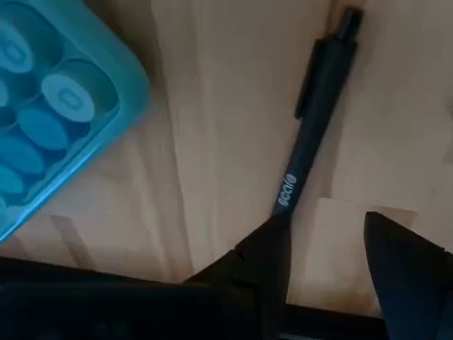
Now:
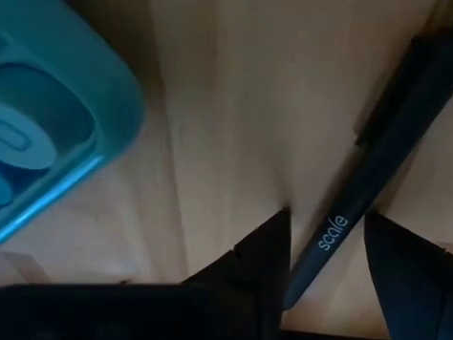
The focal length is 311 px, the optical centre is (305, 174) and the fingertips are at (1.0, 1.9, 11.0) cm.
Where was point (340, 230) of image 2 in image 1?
[292, 187]
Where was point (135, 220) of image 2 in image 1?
[147, 187]
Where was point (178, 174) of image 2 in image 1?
[177, 145]
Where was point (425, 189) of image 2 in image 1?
[357, 155]
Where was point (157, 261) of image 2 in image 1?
[164, 229]
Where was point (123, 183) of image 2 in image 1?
[139, 153]
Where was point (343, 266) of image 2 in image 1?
[309, 231]
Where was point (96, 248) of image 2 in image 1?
[118, 215]
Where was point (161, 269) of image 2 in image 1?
[167, 236]
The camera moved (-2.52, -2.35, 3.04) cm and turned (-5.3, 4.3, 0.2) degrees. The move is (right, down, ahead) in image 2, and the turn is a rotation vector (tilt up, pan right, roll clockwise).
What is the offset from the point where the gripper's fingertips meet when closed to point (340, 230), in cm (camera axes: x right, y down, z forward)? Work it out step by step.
Match in image 1: (292, 187)
Lens distortion: small
Without the rotation = (292, 187) rotated by (5.3, -4.3, -0.2) degrees = (268, 158)
Shift in x = 268 - 340 = -72 px
Pixels from centre = 268 - 305 = -37 px
Depth = (focal length * move right - pixels from centre * move ahead) / shift = (311 * (-2.52) - (-37) * 3.04) / (-72) = (-783.72 - (-112.48)) / (-72) = -671.24 / (-72) = 9.3 cm
Right of the camera = (x - centre x) * depth / focal length = (340 - 305) * 9.3 / 311 = 1.0 cm
Down from the camera = (y - centre y) * depth / focal length = (230 - 174) * 9.3 / 311 = 1.7 cm
Offset = (right, down, depth) - fingertips = (1.0, 1.7, 9.3) - (1.0, 1.9, 11.0) = (0.0, -0.2, -1.7) cm
Between the fingers? yes
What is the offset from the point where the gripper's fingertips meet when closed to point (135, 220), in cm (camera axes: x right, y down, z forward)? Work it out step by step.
Match in image 1: (147, 187)
Lens distortion: small
Without the rotation = (147, 187) rotated by (5.3, -4.3, -0.2) degrees = (116, 159)
Shift in y = 159 - 220 = -61 px
Pixels from centre = 159 - 174 = -15 px
Depth = (focal length * move down - pixels from centre * move ahead) / shift = (311 * (-2.35) - (-15) * 3.04) / (-61) = (-730.85 - (-45.6)) / (-61) = -685.25 / (-61) = 11.2 cm
Right of the camera = (x - centre x) * depth / focal length = (135 - 305) * 11.2 / 311 = -6.1 cm
Down from the camera = (y - centre y) * depth / focal length = (220 - 174) * 11.2 / 311 = 1.7 cm
Offset = (right, down, depth) - fingertips = (-6.1, 1.7, 11.2) - (1.0, 1.9, 11.0) = (-7.1, -0.2, 0.2) cm
Between the fingers? no
